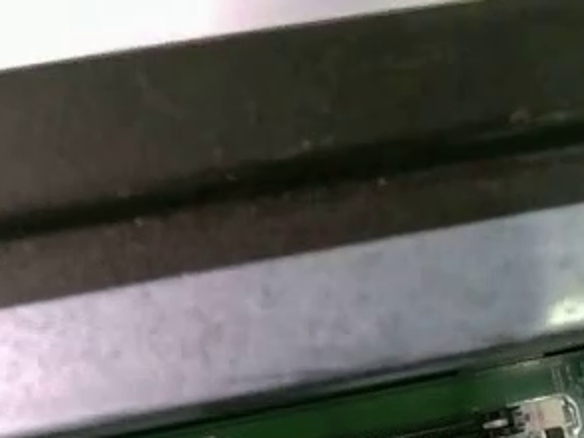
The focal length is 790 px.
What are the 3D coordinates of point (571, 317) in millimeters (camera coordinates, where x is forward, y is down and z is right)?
(40, 5, 14)

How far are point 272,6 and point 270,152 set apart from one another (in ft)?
0.671

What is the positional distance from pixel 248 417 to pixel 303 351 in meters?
0.148

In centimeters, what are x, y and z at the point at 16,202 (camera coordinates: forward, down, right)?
(4.0, -0.1, -1.3)

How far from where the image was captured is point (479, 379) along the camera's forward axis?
0.185 m

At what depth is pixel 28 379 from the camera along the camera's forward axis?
3.8 centimetres

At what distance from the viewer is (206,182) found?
0.133 feet

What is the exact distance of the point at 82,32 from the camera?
0.765ft

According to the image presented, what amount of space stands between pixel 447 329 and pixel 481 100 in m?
0.012

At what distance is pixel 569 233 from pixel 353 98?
0.013 meters

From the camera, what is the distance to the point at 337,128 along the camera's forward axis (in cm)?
4.2

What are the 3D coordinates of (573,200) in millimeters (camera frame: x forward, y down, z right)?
(42, -1, 15)

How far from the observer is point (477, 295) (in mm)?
40

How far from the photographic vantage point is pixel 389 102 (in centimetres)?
4.2

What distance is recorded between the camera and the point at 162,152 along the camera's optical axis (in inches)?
1.60

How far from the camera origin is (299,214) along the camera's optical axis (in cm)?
4.1

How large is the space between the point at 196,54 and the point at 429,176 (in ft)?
0.044

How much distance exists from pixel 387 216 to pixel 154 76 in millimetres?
14
